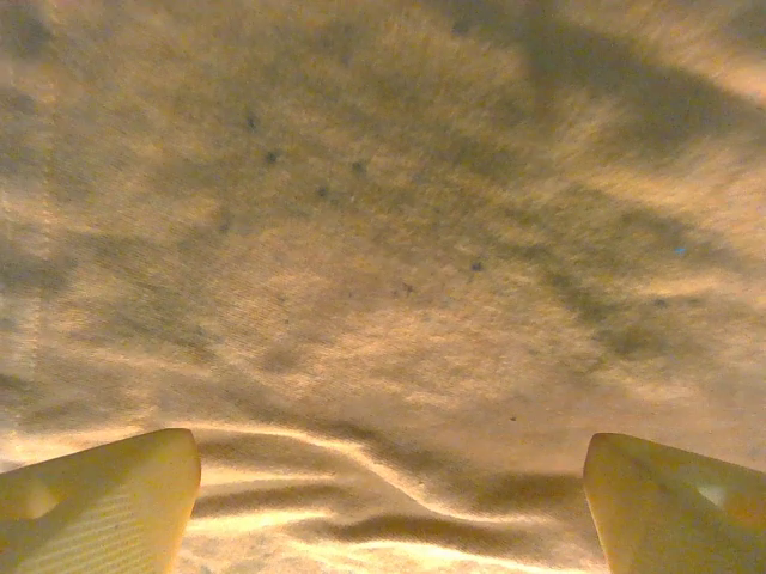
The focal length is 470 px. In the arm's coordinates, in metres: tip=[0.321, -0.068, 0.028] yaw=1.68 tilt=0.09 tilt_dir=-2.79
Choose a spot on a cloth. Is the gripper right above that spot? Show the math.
Cloth: at (397, 248)
Where the gripper would land: (391, 403)
Offset right in the picture ≈ 0.001 m
Offset up in the picture ≈ 0.038 m
Picture right, in the arm's axes = (cos(yaw), sin(yaw)) = (cos(1.68), sin(1.68)) = (-0.109, 0.994)
Picture up, in the arm's axes = (-sin(yaw), cos(yaw)) = (-0.994, -0.109)
Move = offset right × picture right + offset up × picture up = 0.001 × (-0.109, 0.994) + 0.038 × (-0.994, -0.109) = (-0.038, -0.003) m
Goal = tip + move = (0.321, -0.068) + (-0.038, -0.003) = (0.283, -0.071) m
Distance to move = √((-0.038)² + (-0.003)²) = 0.038 m
Lined up (within 0.02 m)? 0.038 ≥ 0.02, so no
